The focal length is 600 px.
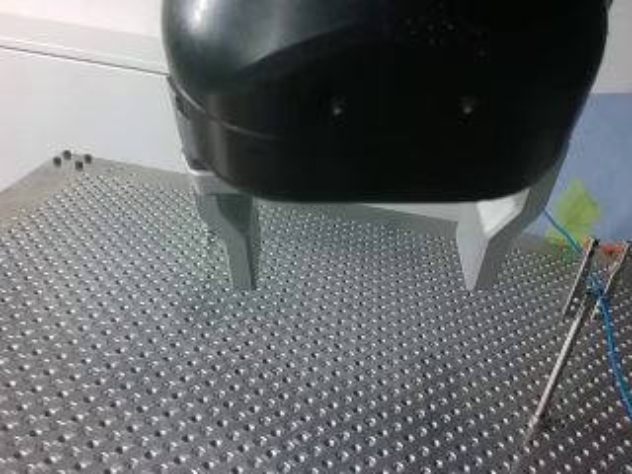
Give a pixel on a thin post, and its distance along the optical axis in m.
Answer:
[571, 334], 0.452 m

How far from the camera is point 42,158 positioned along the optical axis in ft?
4.354

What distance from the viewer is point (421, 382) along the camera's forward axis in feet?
1.697

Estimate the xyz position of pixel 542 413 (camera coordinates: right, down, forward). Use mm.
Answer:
(184, 144, 485)

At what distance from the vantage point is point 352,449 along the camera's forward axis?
43.9cm

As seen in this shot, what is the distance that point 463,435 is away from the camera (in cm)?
46.5

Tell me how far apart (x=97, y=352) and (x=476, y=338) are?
352mm

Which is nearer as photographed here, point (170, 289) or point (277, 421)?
point (277, 421)

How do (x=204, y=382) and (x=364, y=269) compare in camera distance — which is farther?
(x=364, y=269)

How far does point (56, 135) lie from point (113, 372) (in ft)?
3.196

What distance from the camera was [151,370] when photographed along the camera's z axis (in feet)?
1.573

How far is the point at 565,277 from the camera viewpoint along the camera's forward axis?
29.17 inches

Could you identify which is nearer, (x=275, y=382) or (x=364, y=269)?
(x=275, y=382)

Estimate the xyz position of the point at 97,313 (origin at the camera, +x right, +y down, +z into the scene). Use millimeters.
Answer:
(-195, 68, 536)

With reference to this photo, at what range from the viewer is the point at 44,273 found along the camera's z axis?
578 millimetres

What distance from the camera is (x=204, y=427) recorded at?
17.10 inches

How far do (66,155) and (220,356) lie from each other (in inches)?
18.86

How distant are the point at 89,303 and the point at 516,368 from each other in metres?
0.396

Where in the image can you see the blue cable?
(621, 380)
